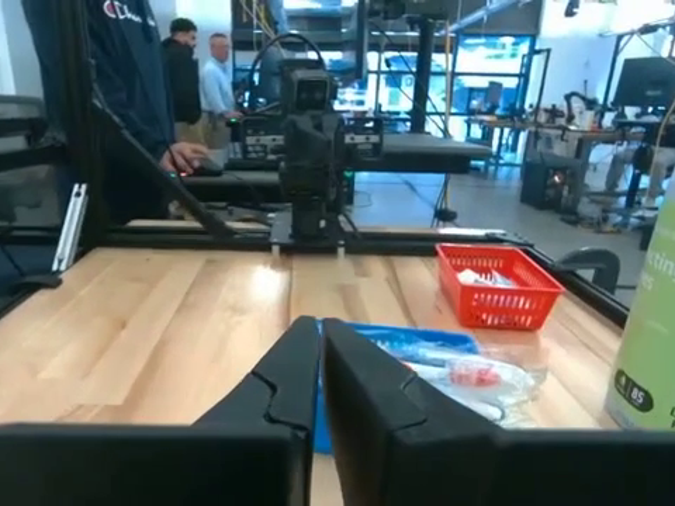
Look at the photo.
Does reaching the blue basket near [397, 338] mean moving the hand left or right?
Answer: right
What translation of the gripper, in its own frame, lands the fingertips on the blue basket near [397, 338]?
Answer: 8.4 cm right; 14.4 cm down; 23.8 cm forward
